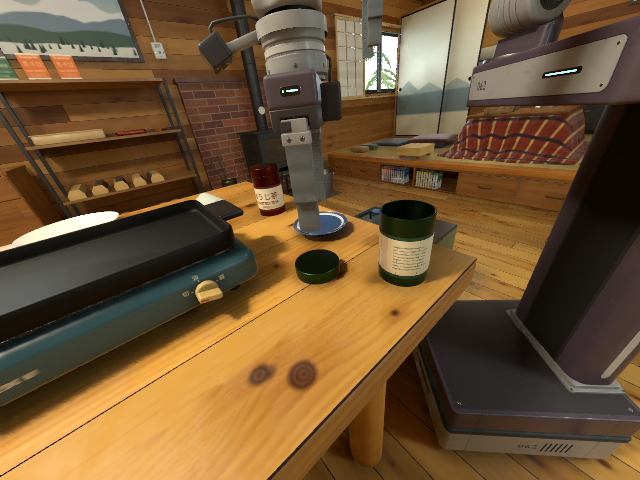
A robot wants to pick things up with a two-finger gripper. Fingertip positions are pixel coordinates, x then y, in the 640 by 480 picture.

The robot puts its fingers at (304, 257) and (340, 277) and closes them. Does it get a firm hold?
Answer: Yes

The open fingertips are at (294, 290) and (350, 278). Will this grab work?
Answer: No

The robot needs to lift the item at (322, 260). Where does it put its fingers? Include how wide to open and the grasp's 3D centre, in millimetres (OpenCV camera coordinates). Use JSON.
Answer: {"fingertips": [[291, 272], [344, 265]], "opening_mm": 90, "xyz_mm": [-3, 48, 381]}

